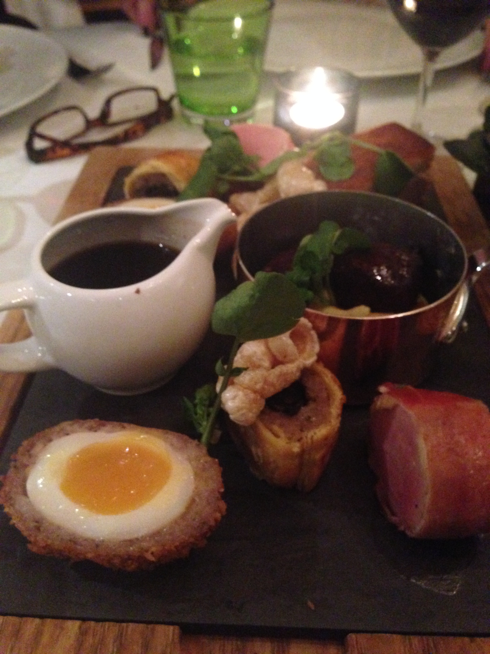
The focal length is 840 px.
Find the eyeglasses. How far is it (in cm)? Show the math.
Position in the image: (101, 128)
Edges: (25, 146), (170, 102)
Apparent span = √((170 − 25)² + (146 − 102)²) = 152 px
Physical span ≈ 12.9 cm
Depth = focal length × physical span ÷ apparent span = 840 × 12.9 ÷ 152 = 71.3 cm
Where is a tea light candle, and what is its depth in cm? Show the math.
Position in the image: (316, 103)
Edges: (275, 109), (357, 95)
Apparent span = √((357 − 275)² + (109 − 95)²) = 83 px
Physical span ≈ 6.1 cm
Depth = focal length × physical span ÷ apparent span = 840 × 6.1 ÷ 83 = 61.7 cm
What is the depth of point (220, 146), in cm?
55.4
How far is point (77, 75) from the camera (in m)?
0.799
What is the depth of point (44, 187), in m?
0.645
